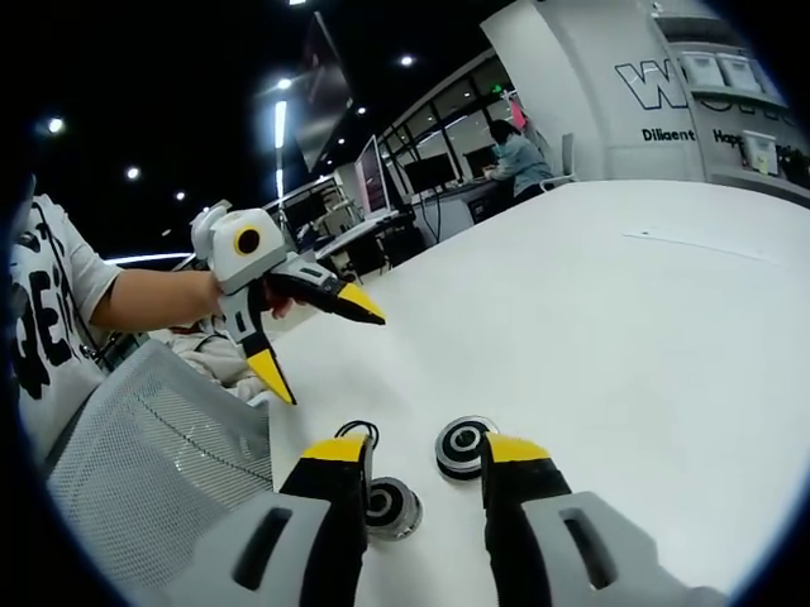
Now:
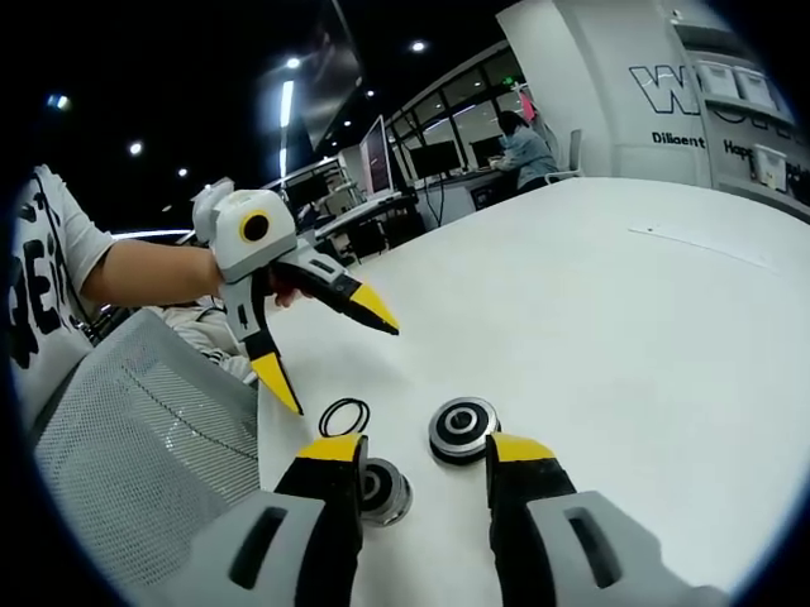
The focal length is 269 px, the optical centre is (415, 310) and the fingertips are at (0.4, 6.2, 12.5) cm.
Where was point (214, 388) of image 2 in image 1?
[222, 413]
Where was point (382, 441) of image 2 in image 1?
[392, 461]
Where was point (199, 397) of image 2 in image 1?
[207, 421]
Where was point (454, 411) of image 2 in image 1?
[459, 430]
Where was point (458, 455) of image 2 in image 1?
[464, 471]
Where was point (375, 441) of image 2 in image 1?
[384, 461]
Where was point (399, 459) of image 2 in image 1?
[408, 478]
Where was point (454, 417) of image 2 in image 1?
[459, 436]
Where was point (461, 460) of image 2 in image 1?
[467, 476]
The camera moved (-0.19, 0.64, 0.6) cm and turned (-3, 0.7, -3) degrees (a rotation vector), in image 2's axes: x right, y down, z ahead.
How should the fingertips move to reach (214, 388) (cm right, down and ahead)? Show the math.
In image 1: (222, 413)
Lens distortion: too large to triangulate
Depth by eye ≈ 24.1 cm
Right of the camera ≈ -23.6 cm
Down from the camera ≈ 9.2 cm
Offset = (right, down, depth) − fingertips = (-23.6, 9.2, 24.1) − (0.4, 6.2, 12.5) = (-24.0, 3.0, 11.6) cm
If I closed now, would that point be between the fingertips? no
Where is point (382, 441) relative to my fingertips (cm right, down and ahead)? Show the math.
In image 1: (392, 461)
Lens distortion: too large to triangulate
Depth by eye ≈ 17.2 cm
Right of the camera ≈ -2.3 cm
Down from the camera ≈ 9.2 cm
Offset = (right, down, depth) − fingertips = (-2.3, 9.2, 17.2) − (0.4, 6.2, 12.5) = (-2.7, 3.0, 4.7) cm
If I closed now, would that point be between the fingertips? no
